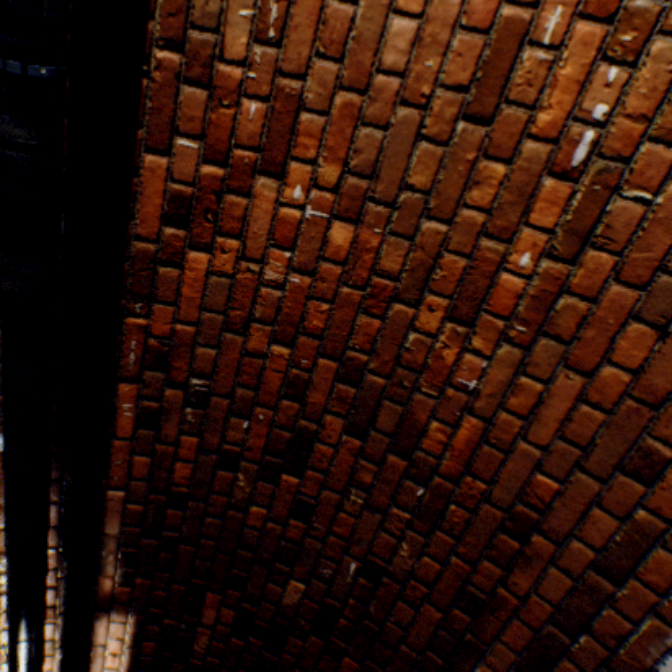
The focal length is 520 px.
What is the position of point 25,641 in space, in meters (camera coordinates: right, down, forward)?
(-1.24, 1.20, 2.07)

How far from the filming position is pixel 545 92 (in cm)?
146

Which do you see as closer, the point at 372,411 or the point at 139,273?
the point at 139,273

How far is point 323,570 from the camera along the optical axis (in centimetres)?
258

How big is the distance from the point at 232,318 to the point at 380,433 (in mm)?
732

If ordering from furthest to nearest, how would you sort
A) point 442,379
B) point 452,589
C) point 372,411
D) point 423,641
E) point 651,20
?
point 423,641 → point 452,589 → point 372,411 → point 442,379 → point 651,20

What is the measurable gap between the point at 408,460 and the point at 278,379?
0.59 metres

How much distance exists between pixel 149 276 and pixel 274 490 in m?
1.14

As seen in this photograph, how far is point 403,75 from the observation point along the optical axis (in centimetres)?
148

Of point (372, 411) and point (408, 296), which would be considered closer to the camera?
point (408, 296)

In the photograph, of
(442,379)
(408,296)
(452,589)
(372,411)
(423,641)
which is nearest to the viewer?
(408,296)

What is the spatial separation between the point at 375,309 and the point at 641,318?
0.77 meters

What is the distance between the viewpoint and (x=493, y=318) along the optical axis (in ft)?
5.91

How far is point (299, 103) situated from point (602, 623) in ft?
6.59

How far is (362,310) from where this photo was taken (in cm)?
189

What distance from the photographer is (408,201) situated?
65.8 inches

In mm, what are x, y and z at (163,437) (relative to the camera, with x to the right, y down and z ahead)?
(-747, 430, 2224)

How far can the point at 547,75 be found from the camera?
4.72ft

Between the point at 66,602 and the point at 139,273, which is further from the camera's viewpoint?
the point at 66,602

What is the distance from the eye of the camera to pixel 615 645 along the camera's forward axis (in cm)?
204

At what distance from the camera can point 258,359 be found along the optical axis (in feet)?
6.67

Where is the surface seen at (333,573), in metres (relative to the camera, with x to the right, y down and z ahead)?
(-0.03, 1.07, 2.57)

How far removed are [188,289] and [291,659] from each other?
7.14 ft
